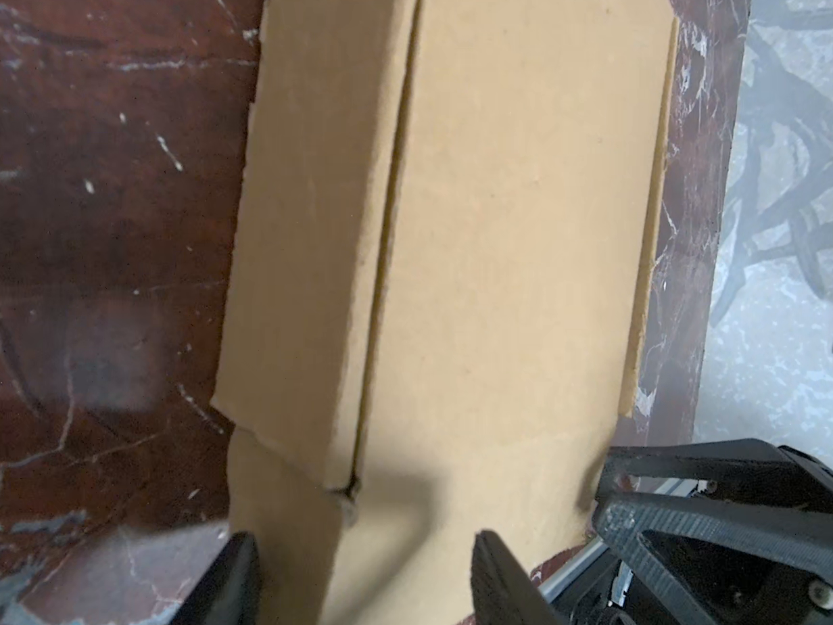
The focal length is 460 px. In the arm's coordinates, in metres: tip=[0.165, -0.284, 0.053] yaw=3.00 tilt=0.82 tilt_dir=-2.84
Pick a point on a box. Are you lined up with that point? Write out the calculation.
Box: pixel (491, 210)
Where the gripper would land if it went straight down: (361, 561)
Offset right in the picture ~ 0.038 m
Offset up in the picture ~ 0.067 m
Picture right, in the arm's axes = (cos(yaw), sin(yaw)) = (cos(3.00), sin(3.00)) = (-0.990, 0.141)
Picture up, in the arm's axes = (-sin(yaw), cos(yaw)) = (-0.141, -0.990)
Move = offset right * picture right + offset up * picture up = 0.038 * (-0.990, 0.141) + 0.067 * (-0.141, -0.990) = (-0.047, -0.061) m
Target = tip + move = (0.165, -0.284) + (-0.047, -0.061) = (0.118, -0.345) m
Distance to move = sqrt((-0.047)**2 + (-0.061)**2) = 0.077 m
Lined up (within 0.02 m)? 0.077 >= 0.02, so no
